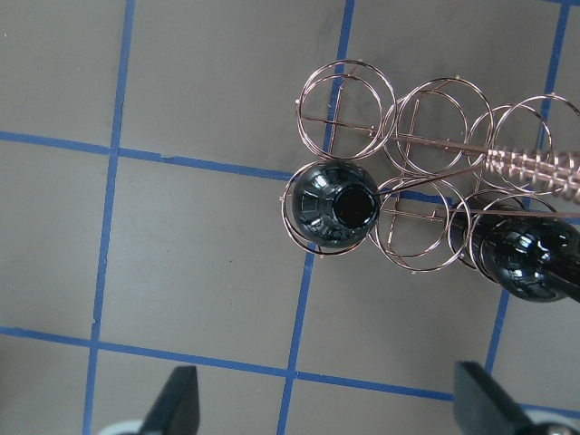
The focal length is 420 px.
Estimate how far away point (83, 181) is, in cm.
49.3
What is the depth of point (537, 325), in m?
0.506
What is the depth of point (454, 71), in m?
0.472
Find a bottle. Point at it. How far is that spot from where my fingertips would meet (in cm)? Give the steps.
Where the fingertips would meet: at (323, 372), depth: about 16.0 cm
Bottle: at (335, 198), depth: about 23.8 cm
Ahead = object depth - fingertip depth = 23.8 - 16.0 = 7.8 cm
Right of the fingertips: about 1.2 cm
Down from the fingertips: about -6.9 cm
Total distance = sqrt(ahead^2 + right^2 + down^2) = sqrt(7.8^2 + 1.2^2 + (-6.9)^2) = 10.5 cm
